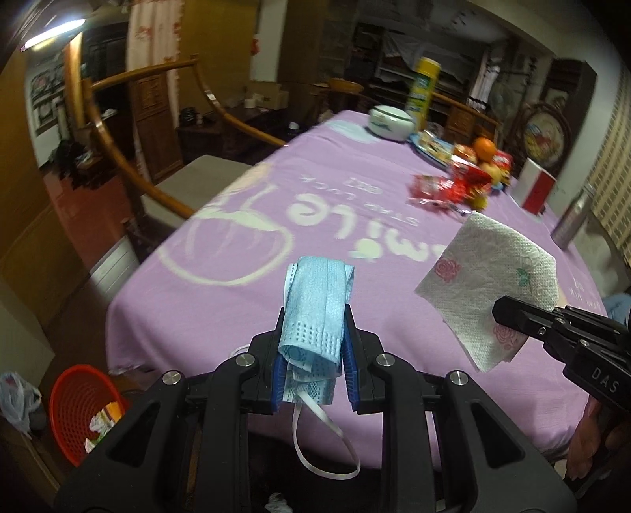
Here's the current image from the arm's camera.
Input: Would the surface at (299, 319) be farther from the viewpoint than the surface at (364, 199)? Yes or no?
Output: No
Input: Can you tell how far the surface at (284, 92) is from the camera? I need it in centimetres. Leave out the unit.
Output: 189.9
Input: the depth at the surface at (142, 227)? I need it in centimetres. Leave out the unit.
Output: 66.2
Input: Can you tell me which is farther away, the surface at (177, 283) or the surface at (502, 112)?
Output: surface at (502, 112)
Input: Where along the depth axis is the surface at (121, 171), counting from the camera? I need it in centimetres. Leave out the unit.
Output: 48.9
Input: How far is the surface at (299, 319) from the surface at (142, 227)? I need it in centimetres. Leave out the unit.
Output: 81.6
